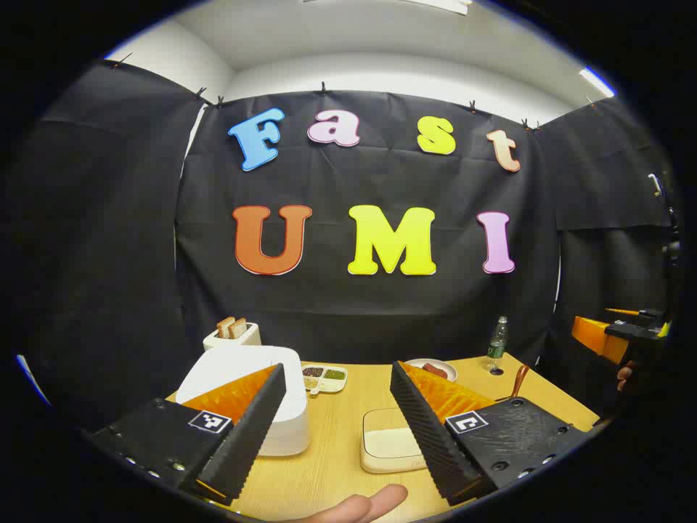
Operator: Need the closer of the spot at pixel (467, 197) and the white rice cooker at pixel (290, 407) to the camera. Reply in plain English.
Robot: The white rice cooker at pixel (290, 407) is nearer.
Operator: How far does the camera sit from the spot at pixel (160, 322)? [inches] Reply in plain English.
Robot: Depth: 24.6 in.
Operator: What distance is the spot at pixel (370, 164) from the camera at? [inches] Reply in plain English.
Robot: It's 32.4 in away.
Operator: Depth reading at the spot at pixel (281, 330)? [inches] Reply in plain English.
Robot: 30.8 in or so.
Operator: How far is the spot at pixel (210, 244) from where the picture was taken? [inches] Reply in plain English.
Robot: That's 30.4 in.
